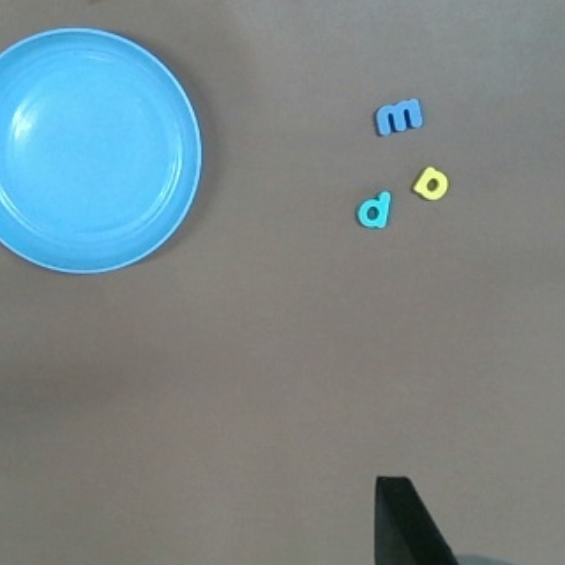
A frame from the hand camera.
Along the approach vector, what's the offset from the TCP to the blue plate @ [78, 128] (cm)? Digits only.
41.2
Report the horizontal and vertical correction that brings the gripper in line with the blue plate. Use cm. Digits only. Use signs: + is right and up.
(-10.6, +11.4)
